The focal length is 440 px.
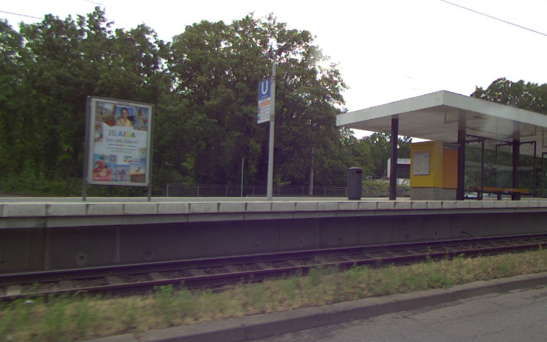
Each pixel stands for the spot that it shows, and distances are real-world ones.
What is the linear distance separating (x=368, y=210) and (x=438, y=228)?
3.39 m

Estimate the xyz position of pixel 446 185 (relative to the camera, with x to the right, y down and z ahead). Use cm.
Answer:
(628, 51, 1548)

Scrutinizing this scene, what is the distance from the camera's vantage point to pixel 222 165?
125 ft

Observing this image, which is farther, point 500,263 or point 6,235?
point 6,235

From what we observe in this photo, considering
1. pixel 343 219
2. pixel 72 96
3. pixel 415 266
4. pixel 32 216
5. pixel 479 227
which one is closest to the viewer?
pixel 415 266

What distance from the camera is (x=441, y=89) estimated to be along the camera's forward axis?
12322 mm

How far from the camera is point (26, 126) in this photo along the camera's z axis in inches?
1407

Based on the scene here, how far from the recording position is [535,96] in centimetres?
5327

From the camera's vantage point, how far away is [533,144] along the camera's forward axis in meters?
19.7

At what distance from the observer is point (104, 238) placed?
8.34 meters

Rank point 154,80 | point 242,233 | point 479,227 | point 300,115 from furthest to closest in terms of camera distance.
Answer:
point 300,115 → point 154,80 → point 479,227 → point 242,233

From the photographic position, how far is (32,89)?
4022 cm

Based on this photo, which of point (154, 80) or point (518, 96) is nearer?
point (154, 80)

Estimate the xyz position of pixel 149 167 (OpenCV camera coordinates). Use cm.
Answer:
(-302, -7, 1080)

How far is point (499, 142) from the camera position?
1848 centimetres

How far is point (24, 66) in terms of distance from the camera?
3685 cm

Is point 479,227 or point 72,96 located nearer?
point 479,227

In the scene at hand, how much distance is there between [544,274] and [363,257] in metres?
3.39

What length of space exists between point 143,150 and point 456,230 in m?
9.49

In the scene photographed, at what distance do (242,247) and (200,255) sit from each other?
1.00 metres

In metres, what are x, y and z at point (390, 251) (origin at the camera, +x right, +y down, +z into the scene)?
(2.65, 1.75, 9.68)

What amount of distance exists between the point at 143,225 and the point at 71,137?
2846 centimetres

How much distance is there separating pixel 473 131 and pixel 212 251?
1255 centimetres
